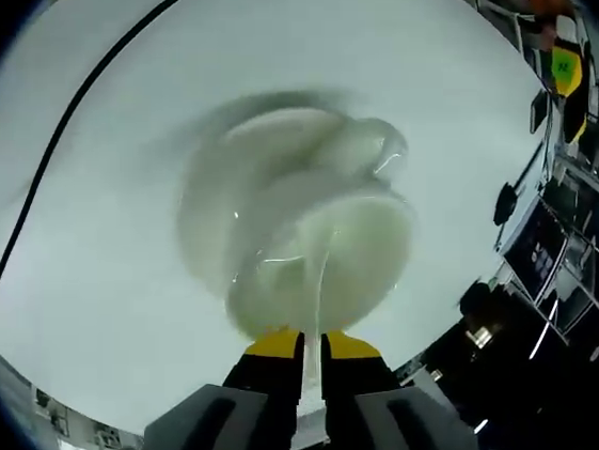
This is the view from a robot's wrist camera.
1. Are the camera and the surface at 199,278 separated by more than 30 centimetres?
Nope
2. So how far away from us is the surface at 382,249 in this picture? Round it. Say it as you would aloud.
Twelve centimetres
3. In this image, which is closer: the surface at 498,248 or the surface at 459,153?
The surface at 459,153
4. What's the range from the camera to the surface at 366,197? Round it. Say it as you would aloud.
Eight centimetres
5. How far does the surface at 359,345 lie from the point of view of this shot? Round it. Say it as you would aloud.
Nine centimetres
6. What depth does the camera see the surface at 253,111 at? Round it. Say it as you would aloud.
Eleven centimetres
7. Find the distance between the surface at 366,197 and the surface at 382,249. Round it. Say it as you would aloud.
Five centimetres
